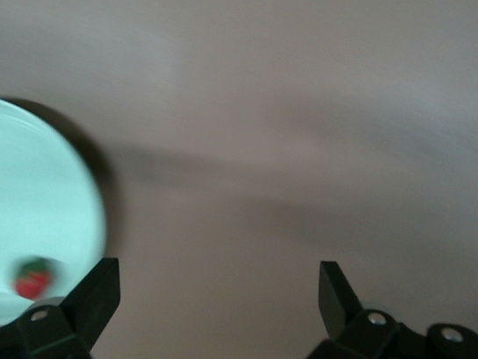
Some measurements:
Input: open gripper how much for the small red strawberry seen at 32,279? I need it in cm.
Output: Close to 3.0 cm.
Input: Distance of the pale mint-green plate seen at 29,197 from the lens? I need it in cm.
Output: Estimated at 29.3 cm.
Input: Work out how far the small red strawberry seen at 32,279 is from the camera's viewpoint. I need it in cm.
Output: About 28.9 cm.
